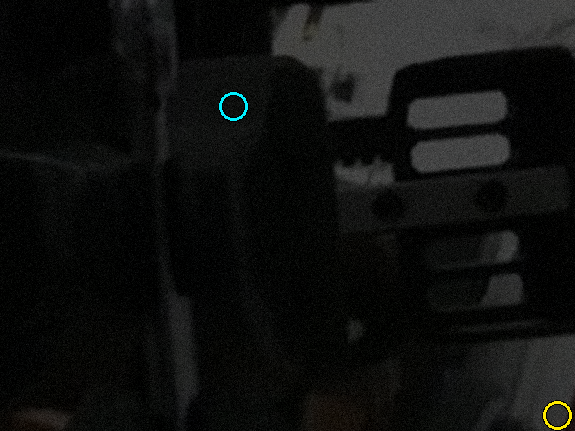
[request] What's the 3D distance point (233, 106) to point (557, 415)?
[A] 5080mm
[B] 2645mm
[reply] A
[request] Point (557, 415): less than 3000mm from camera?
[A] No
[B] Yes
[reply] A
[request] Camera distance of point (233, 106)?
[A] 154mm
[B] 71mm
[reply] A
